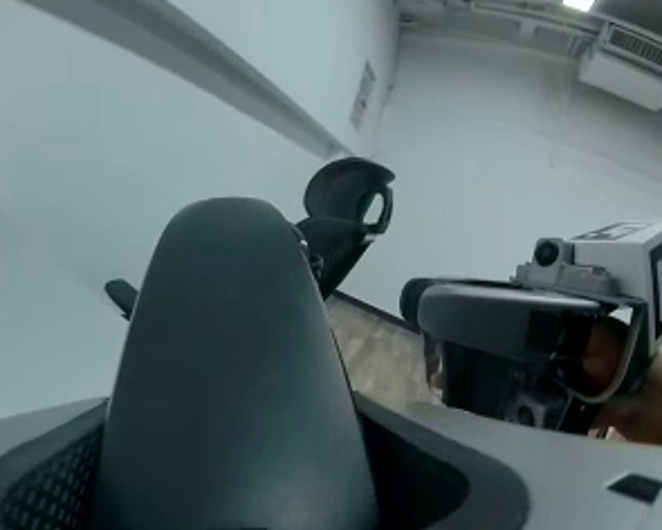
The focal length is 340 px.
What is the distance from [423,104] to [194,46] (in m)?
2.770

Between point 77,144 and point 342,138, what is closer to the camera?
point 77,144

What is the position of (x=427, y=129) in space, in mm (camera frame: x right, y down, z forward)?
(999, -1311, 3297)

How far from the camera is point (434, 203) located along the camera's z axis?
11.029 ft

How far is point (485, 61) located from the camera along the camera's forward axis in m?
3.077

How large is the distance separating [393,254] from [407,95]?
1.615m

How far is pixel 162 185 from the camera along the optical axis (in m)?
1.208

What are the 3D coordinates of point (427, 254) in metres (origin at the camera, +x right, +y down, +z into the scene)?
(0.944, -0.092, 3.420)

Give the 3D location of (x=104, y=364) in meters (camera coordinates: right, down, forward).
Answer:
(-0.277, 0.136, 0.358)

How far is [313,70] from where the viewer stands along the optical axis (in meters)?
1.736

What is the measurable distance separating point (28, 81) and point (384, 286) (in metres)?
3.328

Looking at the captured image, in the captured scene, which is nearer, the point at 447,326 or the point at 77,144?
the point at 447,326

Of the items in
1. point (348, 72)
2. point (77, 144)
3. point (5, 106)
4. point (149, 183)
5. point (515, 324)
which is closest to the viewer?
point (515, 324)

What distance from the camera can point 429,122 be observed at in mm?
3288

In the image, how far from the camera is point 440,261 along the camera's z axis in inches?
133.53

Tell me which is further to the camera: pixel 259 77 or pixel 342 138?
pixel 342 138

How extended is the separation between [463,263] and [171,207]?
2826 mm

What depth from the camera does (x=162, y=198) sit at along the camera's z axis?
123.6 cm

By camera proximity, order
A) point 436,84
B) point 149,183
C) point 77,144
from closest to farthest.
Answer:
1. point 77,144
2. point 149,183
3. point 436,84

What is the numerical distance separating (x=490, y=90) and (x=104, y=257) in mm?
3578

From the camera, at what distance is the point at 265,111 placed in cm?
170.1

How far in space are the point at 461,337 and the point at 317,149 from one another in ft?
8.416

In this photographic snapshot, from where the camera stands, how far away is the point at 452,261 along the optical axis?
337.0 centimetres
